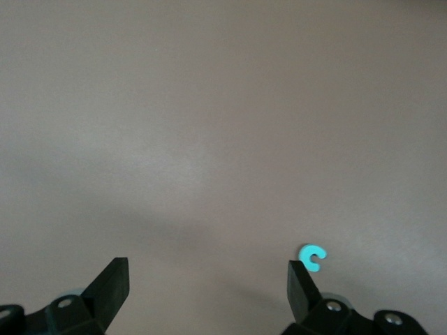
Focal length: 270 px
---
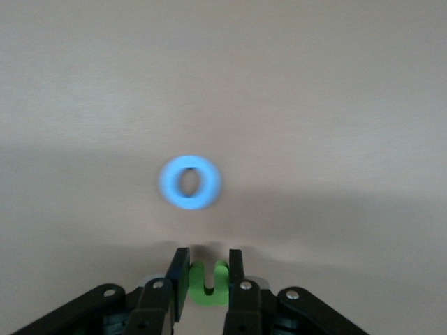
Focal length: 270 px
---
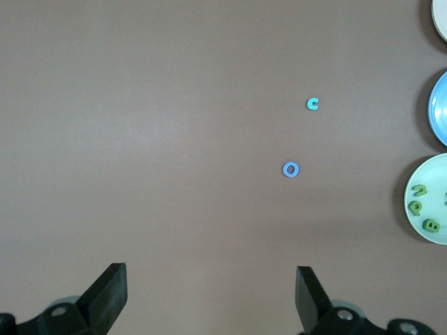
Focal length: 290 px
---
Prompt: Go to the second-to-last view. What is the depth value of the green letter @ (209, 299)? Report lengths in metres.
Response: 0.152 m

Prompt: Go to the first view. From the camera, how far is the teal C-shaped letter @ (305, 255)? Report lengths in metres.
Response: 0.268 m

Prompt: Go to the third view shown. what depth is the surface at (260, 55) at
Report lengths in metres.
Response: 0.616 m

